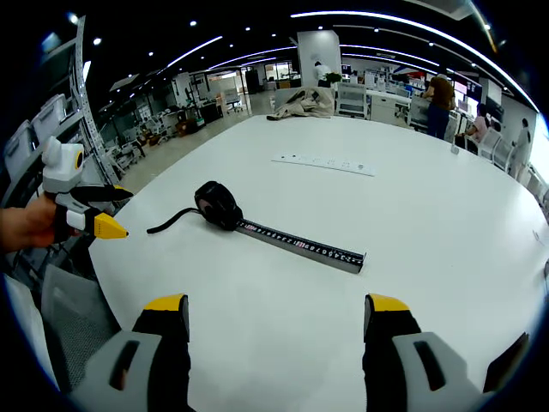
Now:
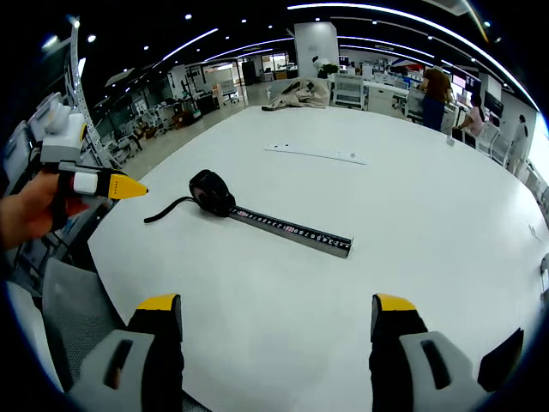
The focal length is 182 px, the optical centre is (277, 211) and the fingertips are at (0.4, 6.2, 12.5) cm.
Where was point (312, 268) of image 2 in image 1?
[324, 284]
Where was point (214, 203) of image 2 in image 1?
[220, 216]
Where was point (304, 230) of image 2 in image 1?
[315, 246]
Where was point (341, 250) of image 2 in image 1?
[354, 266]
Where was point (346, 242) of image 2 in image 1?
[359, 258]
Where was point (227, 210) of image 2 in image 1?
[234, 224]
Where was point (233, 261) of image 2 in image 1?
[241, 276]
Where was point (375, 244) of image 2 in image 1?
[386, 258]
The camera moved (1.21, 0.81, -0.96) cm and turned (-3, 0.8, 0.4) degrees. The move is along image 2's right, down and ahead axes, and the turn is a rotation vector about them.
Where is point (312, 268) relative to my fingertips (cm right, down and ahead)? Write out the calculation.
In image 1: (324, 284)
Lens distortion: small
Corrected for the turn = (324, 284) rotated by (3, -0.8, -0.4) degrees = (321, 273)
Disparity in x = 321 − 312 = 9 px, too small to triangulate
Estimated depth ≈ 25.6 cm
Right of the camera ≈ 5.1 cm
Down from the camera ≈ 8.3 cm
From the fingertips = (right, down, depth) − fingertips = (5.1, 8.3, 25.6) − (0.4, 6.2, 12.5) = (4.7, 2.1, 13.1) cm
Is that point where the fingertips would close? no
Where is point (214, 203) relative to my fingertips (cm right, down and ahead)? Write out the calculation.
In image 1: (220, 216)
Lens distortion: small
Corrected for the turn = (220, 216) rotated by (3, -0.8, -0.4) degrees = (217, 207)
Disparity in y = 207 − 203 = 4 px, too small to triangulate
Estimated depth ≈ 33.0 cm
Right of the camera ≈ -12.1 cm
Down from the camera ≈ -1.5 cm
From the fingertips = (right, down, depth) − fingertips = (-12.1, -1.5, 33.0) − (0.4, 6.2, 12.5) = (-12.5, -7.7, 20.5) cm
Is that point where the fingertips would close? no
